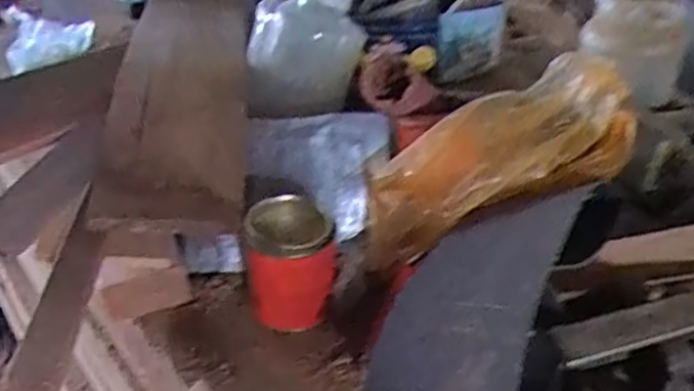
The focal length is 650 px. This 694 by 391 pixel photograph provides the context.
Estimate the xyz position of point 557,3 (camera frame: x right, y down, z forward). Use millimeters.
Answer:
(362, -331, 1117)

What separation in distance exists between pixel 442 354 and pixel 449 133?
0.202 meters

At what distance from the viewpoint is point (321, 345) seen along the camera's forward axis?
51.3 cm

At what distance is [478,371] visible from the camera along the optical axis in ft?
1.278

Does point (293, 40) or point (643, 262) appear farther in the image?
point (293, 40)

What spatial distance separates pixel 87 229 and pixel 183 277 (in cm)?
8.8

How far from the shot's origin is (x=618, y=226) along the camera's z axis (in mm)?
533

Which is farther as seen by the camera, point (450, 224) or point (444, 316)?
point (450, 224)

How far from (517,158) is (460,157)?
4.7cm

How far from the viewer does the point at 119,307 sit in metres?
0.525

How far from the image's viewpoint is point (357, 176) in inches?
22.64

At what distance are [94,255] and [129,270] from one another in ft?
0.096

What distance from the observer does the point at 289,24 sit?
64.3cm

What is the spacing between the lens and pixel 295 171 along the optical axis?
1.950 ft

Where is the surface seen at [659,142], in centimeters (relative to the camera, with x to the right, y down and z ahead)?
(25.3, -4.3, 52.5)

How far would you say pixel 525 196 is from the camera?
1.720ft

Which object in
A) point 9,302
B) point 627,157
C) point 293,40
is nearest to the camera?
point 627,157

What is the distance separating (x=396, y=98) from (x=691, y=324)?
0.285 m

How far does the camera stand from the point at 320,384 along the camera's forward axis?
1.561 ft

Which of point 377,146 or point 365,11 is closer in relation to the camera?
point 377,146

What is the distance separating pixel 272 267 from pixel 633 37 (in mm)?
411

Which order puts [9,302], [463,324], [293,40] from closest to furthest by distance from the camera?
[463,324]
[293,40]
[9,302]

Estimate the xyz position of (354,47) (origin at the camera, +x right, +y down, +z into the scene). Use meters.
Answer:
(0.008, -0.152, 0.666)
